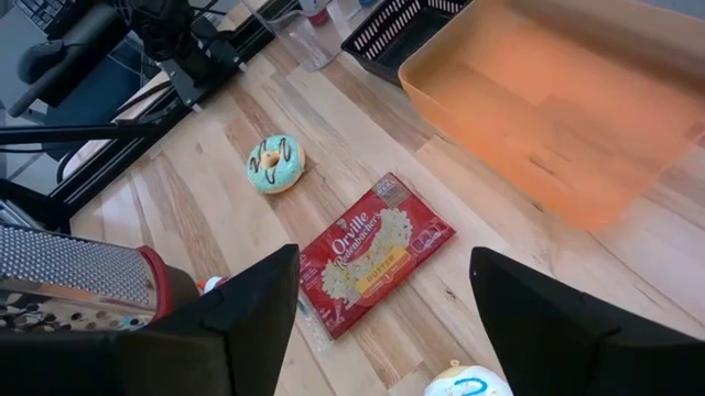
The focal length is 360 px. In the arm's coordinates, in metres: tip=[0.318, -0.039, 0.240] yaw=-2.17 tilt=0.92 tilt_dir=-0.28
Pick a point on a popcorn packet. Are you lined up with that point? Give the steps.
Popcorn packet: pixel (375, 252)
Going straight down, the gripper lands at: (473, 347)
Error right in the picture ≈ -0.082 m
Error up in the picture ≈ 0.094 m
Picture right, in the arm's axes = (cos(yaw), sin(yaw)) = (cos(-2.17), sin(-2.17)) = (-0.564, -0.826)
Picture up, in the arm's axes = (-sin(yaw), cos(yaw)) = (0.826, -0.564)
Move = error right × picture right + error up × picture up = -0.082 × (-0.564, -0.826) + 0.094 × (0.826, -0.564) = (0.124, 0.015) m
Target = tip + move = (0.318, -0.039) + (0.124, 0.015) = (0.442, -0.024) m
Distance to move = √(0.124² + 0.015²) = 0.125 m
Lined up (within 0.02 m)? 0.125 ≥ 0.02, so no
